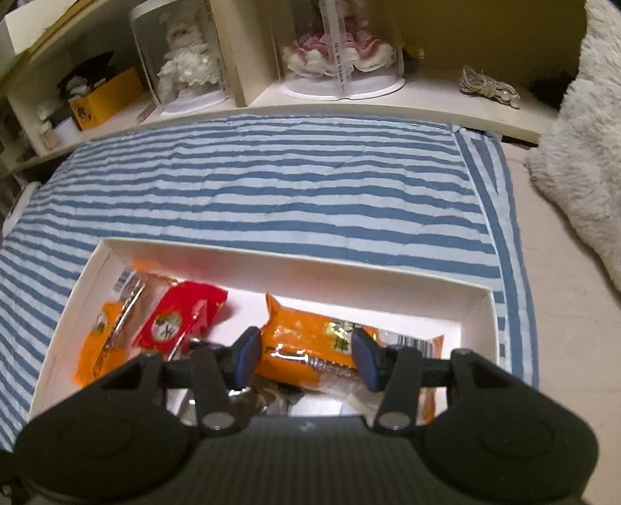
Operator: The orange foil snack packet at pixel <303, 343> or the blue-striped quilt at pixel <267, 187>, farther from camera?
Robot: blue-striped quilt
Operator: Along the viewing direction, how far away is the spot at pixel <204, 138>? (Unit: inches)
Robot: 14.2
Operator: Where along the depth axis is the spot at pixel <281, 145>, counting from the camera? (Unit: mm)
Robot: 326
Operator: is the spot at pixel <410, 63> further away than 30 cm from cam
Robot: yep
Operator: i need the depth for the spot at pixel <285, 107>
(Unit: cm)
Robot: 37.2
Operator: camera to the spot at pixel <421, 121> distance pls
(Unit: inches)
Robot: 13.2
